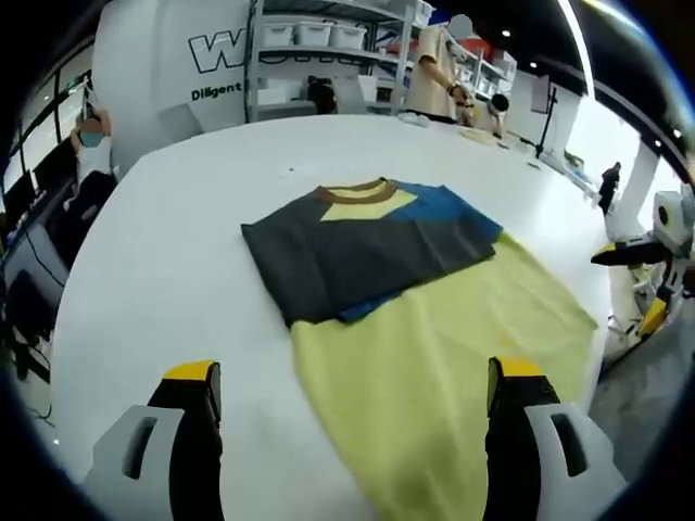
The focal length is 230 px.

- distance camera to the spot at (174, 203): 28.7 cm
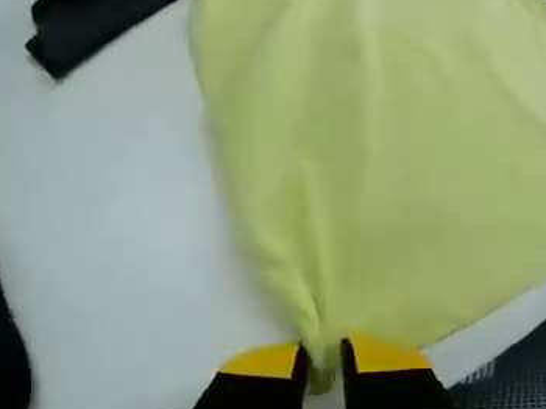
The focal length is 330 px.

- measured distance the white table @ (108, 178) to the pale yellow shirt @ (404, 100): 15.3 cm
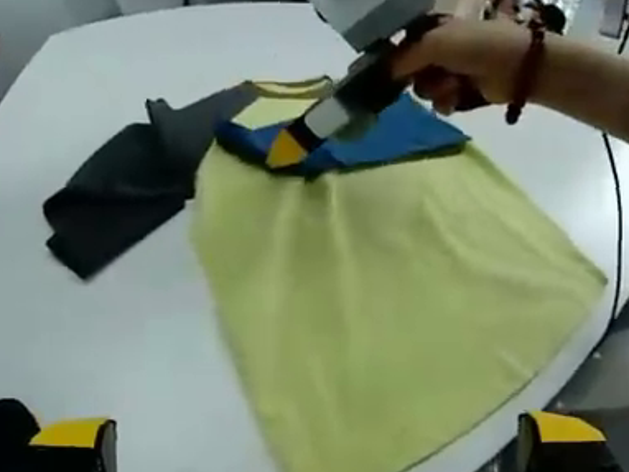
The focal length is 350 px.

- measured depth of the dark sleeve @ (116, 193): 24.5 cm
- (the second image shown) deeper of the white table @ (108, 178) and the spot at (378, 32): The spot at (378, 32)
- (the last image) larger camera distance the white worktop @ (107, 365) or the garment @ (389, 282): The garment
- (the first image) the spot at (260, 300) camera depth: 18.3 cm
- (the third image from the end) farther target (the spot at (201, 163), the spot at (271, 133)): The spot at (271, 133)
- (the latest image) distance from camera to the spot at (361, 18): 18.3 cm
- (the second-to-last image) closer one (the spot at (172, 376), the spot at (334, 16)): The spot at (172, 376)
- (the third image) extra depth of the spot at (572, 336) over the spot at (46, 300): 4.6 cm
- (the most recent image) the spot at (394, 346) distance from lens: 20.6 cm
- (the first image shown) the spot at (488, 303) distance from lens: 18.9 cm
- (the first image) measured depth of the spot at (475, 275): 21.4 cm
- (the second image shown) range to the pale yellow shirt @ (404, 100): 15.8 cm
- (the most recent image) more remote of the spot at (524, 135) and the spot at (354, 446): The spot at (524, 135)
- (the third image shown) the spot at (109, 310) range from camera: 19.1 cm
